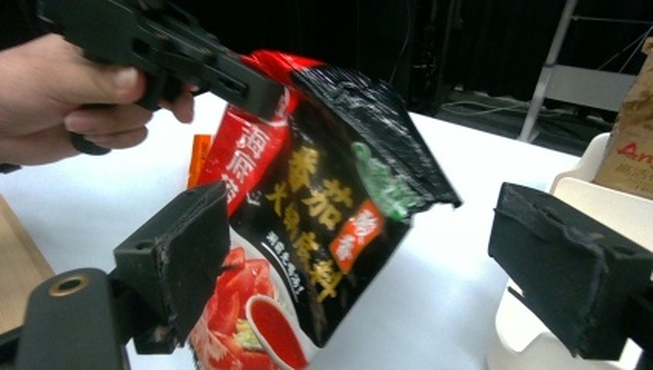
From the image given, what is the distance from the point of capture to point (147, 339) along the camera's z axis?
6.9 cm

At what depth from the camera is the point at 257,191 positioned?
19.7 centimetres

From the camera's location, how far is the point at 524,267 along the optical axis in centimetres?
8.2

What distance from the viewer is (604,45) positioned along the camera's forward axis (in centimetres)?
150.1

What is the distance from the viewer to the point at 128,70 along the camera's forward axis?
182mm

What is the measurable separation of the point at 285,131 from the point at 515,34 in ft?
7.095

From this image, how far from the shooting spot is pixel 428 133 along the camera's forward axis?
49.4cm

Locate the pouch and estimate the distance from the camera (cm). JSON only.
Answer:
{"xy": [324, 208], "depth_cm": 16.6}

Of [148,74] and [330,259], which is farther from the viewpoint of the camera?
[148,74]

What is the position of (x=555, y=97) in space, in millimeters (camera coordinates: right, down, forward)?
(1039, -392, 1505)

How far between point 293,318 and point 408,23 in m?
1.535

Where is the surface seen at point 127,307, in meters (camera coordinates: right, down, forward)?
(-0.038, 0.023, 0.063)

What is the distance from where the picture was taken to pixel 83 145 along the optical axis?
9.00 inches

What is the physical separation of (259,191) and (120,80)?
9.7 cm

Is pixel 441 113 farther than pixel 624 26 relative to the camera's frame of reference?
Yes

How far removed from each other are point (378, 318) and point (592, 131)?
203.0 cm

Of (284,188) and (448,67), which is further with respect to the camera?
(448,67)

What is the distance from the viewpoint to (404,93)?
67.28 inches
